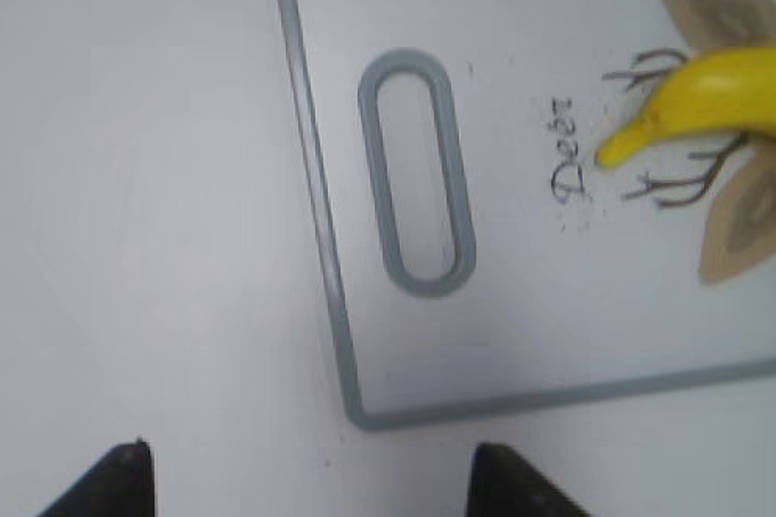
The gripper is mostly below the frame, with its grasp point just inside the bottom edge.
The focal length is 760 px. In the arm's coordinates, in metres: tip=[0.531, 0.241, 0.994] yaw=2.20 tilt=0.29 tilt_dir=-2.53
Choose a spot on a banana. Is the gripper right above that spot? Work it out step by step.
Banana: pixel (736, 88)
Where the gripper would land: (298, 337)
Gap right in the picture ≈ 0.167 m
Gap up in the picture ≈ 0.102 m
Picture right, in the arm's axes = (cos(yaw), sin(yaw)) = (cos(2.20), sin(2.20)) = (-0.589, 0.808)
Picture up, in the arm's axes = (-sin(yaw), cos(yaw)) = (-0.808, -0.589)
Move = gap right × picture right + gap up × picture up = 0.167 × (-0.589, 0.808) + 0.102 × (-0.808, -0.589) = (-0.181, 0.075) m
Target = tip + move = (0.531, 0.241) + (-0.181, 0.075) = (0.350, 0.316) m
Distance to move = √((-0.181)² + 0.075²) = 0.196 m
Lined up (within 0.02 m)? 0.196 ≥ 0.02, so no
